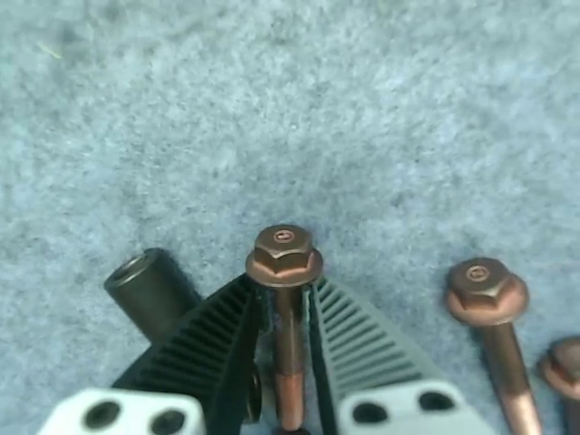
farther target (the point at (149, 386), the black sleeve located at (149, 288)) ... black sleeve located at (149, 288)
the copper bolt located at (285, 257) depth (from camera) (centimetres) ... 10
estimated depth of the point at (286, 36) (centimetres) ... 10
